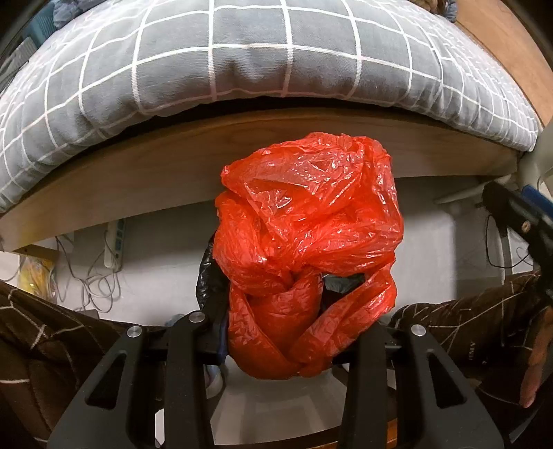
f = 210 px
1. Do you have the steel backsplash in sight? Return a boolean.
false
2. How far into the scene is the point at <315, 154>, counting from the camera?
roughly 0.081 m
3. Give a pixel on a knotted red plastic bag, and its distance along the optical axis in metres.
<308, 235>, 0.074 m
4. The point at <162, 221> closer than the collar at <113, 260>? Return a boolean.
I don't see any collar in this image.
